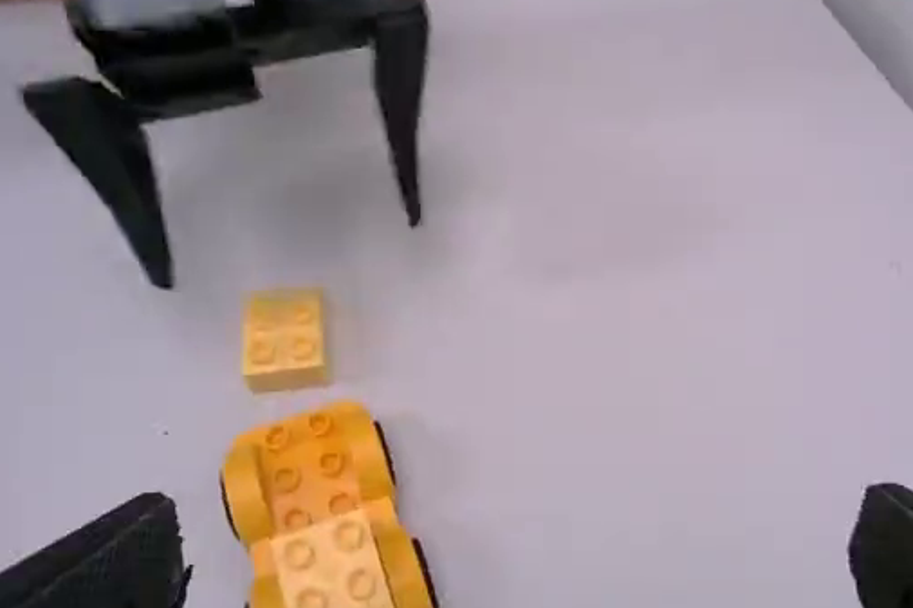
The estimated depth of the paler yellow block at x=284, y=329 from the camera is 29.3 cm.
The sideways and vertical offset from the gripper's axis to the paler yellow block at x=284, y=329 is 9.8 cm to the left and 7.7 cm down.
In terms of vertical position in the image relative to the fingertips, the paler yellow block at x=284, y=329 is further up.
